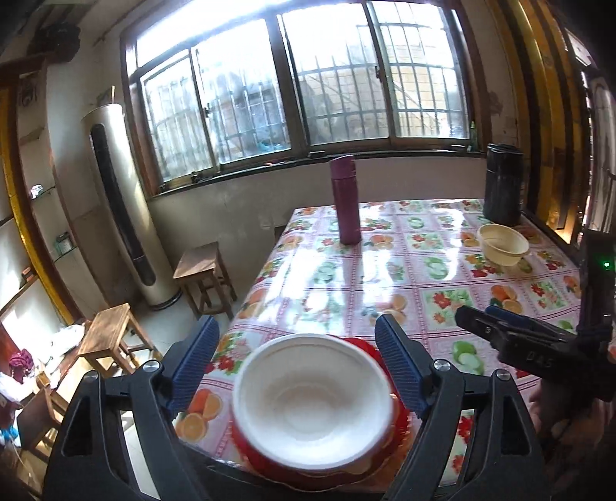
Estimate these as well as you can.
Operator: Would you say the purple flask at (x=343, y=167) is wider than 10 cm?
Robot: nope
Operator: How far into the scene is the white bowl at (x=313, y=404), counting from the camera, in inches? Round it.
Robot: 9 in
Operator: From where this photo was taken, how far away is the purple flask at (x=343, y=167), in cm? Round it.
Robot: 50 cm
